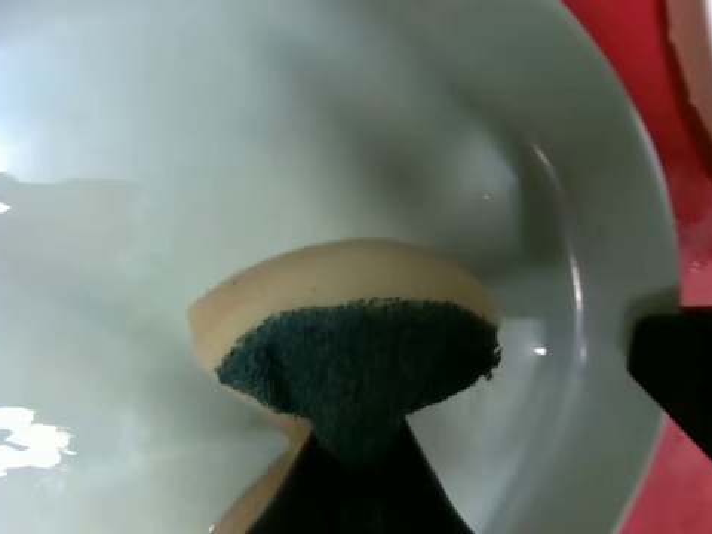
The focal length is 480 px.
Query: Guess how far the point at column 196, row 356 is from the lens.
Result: 9.0 cm
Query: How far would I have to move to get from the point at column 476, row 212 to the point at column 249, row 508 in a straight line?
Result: 7.8 cm
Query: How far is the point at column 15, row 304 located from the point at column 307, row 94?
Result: 6.0 cm
